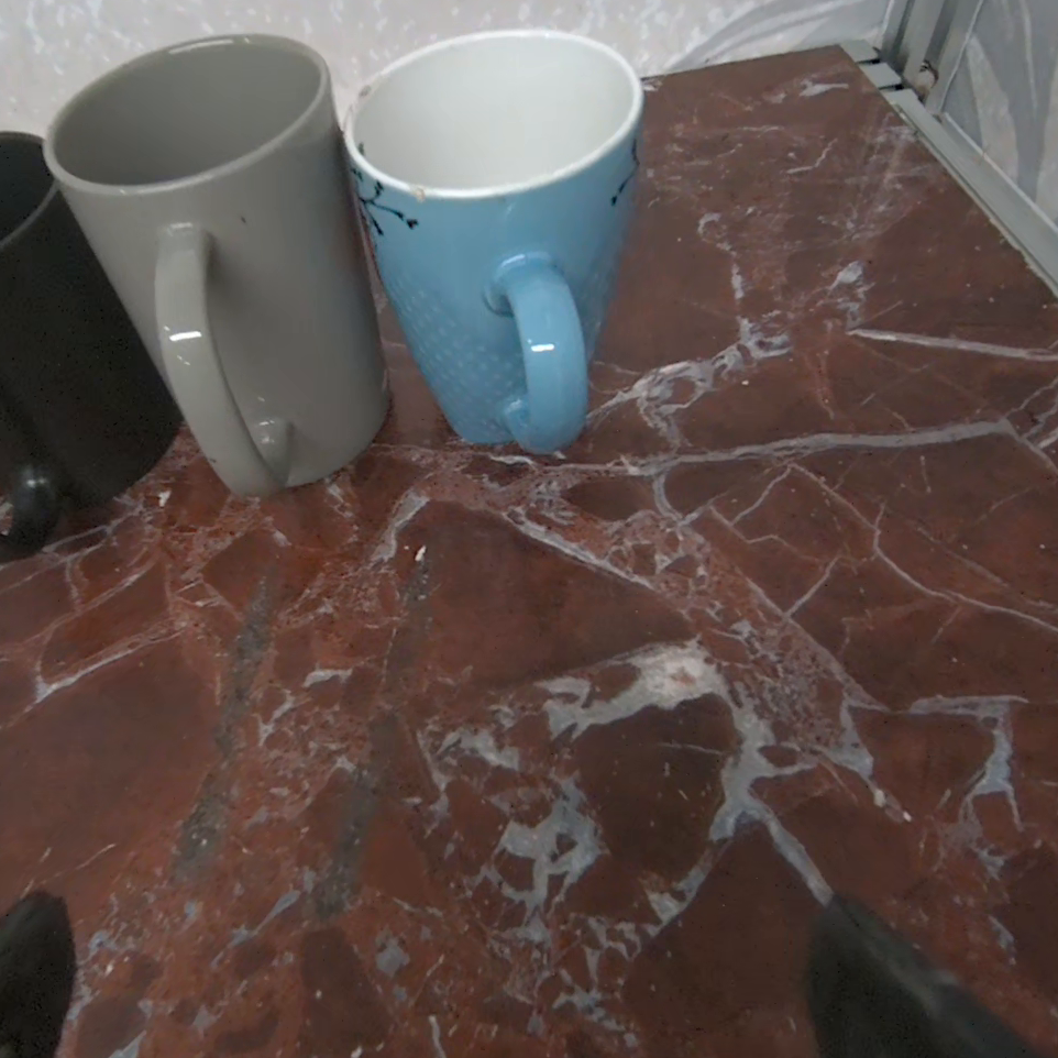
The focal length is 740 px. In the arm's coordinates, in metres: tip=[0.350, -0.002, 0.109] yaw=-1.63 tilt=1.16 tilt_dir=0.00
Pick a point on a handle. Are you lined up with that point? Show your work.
Handle: pixel (252, 456)
Where the gripper would land if lowered vertically: (479, 1033)
Offset right in the picture ≈ -0.050 m
Offset up in the picture ≈ 0.116 m
Picture right, in the arm's axes = (cos(yaw), sin(yaw)) = (cos(-1.63), sin(-1.63)) = (-0.059, -0.998)
Picture up, in the arm's axes = (-sin(yaw), cos(yaw)) = (0.998, -0.059)
Move = offset right * picture right + offset up * picture up = -0.050 * (-0.059, -0.998) + 0.116 * (0.998, -0.059) = (0.119, 0.043) m
Target = tip + move = (0.350, -0.002) + (0.119, 0.043) = (0.469, 0.041) m
Length of the move = sqrt(0.119^2 + 0.043^2) = 0.127 m
Lined up (within 0.02 m)? 0.127 >= 0.02, so no
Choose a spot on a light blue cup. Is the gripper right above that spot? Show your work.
Light blue cup: pixel (494, 127)
Where the gripper would land if lowered vertically: (479, 1033)
Offset right in the picture ≈ 0.023 m
Offset up in the picture ≈ 0.216 m
Picture right, in the arm's axes = (cos(yaw), sin(yaw)) = (cos(-1.63), sin(-1.63)) = (-0.059, -0.998)
Picture up, in the arm's axes = (-sin(yaw), cos(yaw)) = (0.998, -0.059)
Move = offset right * picture right + offset up * picture up = 0.023 * (-0.059, -0.998) + 0.216 * (0.998, -0.059) = (0.214, -0.036) m
Target = tip + move = (0.350, -0.002) + (0.214, -0.036) = (0.564, -0.038) m
Length of the move = sqrt(0.214^2 + (-0.036)^2) = 0.217 m
Lined up (within 0.02 m)? 0.217 >= 0.02, so no
